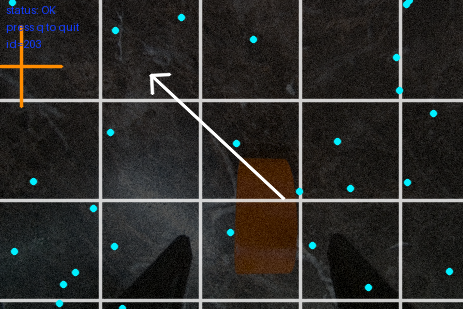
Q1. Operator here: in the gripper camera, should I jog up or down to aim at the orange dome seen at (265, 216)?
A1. Shift up, then it points at the orange dome seen at (265, 216).

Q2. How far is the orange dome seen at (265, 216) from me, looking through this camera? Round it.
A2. 4 inches.

